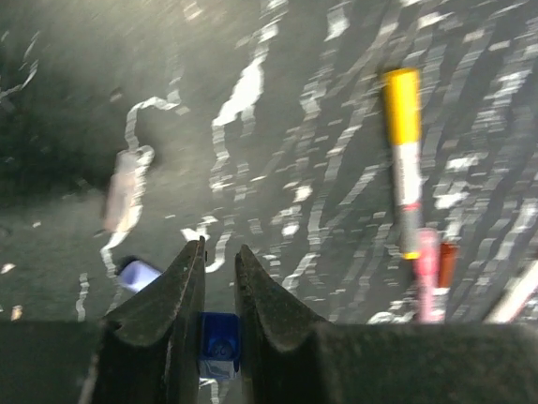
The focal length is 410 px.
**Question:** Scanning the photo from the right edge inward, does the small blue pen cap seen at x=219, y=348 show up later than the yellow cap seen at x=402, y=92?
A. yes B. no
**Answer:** A.

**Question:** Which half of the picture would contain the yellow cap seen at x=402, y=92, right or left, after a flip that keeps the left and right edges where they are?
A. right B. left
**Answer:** A.

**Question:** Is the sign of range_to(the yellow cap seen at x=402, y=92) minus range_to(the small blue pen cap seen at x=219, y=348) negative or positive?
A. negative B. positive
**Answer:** B.

